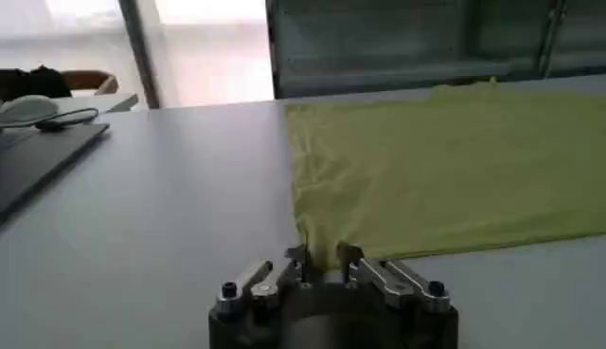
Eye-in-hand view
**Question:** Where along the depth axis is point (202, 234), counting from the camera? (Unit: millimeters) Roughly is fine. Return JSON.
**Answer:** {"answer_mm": 258}

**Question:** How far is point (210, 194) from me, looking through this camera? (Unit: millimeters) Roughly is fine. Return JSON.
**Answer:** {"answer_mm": 315}

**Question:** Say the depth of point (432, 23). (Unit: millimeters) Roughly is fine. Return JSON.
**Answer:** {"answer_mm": 1437}

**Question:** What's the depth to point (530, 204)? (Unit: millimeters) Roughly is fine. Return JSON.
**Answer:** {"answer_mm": 266}

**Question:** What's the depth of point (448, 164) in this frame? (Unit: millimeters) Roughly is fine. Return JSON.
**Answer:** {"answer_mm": 341}

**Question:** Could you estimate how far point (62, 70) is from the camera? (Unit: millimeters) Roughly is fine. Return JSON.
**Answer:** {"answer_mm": 1630}

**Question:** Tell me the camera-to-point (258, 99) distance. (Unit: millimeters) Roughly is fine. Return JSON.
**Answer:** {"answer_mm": 1724}

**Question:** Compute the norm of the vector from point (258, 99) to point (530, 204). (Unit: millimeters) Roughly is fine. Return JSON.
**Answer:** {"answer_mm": 1591}

